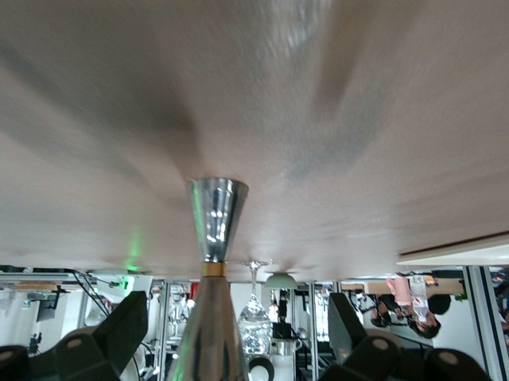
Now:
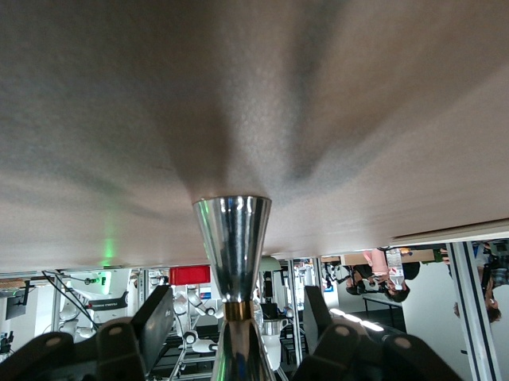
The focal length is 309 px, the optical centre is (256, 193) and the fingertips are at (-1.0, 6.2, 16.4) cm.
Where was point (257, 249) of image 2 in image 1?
[232, 225]
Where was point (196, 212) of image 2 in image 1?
[188, 192]
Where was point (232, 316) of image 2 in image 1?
[207, 273]
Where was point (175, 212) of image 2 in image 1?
[174, 194]
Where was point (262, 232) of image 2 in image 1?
[239, 212]
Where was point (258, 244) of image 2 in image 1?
[235, 221]
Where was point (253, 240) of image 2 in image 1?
[230, 216]
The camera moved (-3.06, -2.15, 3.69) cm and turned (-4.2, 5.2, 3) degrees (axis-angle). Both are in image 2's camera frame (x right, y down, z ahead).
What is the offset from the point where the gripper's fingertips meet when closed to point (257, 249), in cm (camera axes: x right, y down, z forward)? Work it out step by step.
Match in image 1: (232, 225)
Lens distortion: small
With the camera's turn undone = (232, 225) rotated by (4.2, -5.2, -3) degrees = (205, 204)
Shift in x = 205 - 257 = -52 px
Pixels from centre = 205 - 256 = -51 px
Depth = (focal length · move right - pixels from centre · move ahead) / shift = (309 · (-3.06) - (-51) · 3.69) / (-52) = (-945.54 - (-188.19)) / (-52) = -757.35 / (-52) = 14.6 cm
Right of the camera = (x - centre x) · depth / focal length = (257 - 256) · 14.6 / 309 = 0.0 cm
Down from the camera = (y - centre y) · depth / focal length = (249 - 193) · 14.6 / 309 = 2.6 cm
Offset = (right, down, depth) - fingertips = (0.0, 2.6, 14.6) - (-1.0, 6.2, 16.4) = (1.0, -3.6, -1.8) cm
Would closing now pinch that exact spot? no
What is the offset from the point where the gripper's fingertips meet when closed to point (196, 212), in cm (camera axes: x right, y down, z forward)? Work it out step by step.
Match in image 1: (188, 192)
Lens distortion: small
With the camera's turn undone = (188, 192) rotated by (4.2, -5.2, -3) degrees = (157, 173)
Shift in x = 157 - 196 = -39 px
Pixels from centre = 157 - 256 = -99 px
Depth = (focal length · move right - pixels from centre · move ahead) / shift = (309 · (-3.06) - (-99) · 3.69) / (-39) = (-945.54 - (-365.31)) / (-39) = -580.23 / (-39) = 14.9 cm
Right of the camera = (x - centre x) · depth / focal length = (196 - 256) · 14.9 / 309 = -2.9 cm
Down from the camera = (y - centre y) · depth / focal length = (212 - 193) · 14.9 / 309 = 0.9 cm
Offset = (right, down, depth) - fingertips = (-2.9, 0.9, 14.9) - (-1.0, 6.2, 16.4) = (-1.9, -5.3, -1.5) cm
Would closing now pinch that exact spot? no
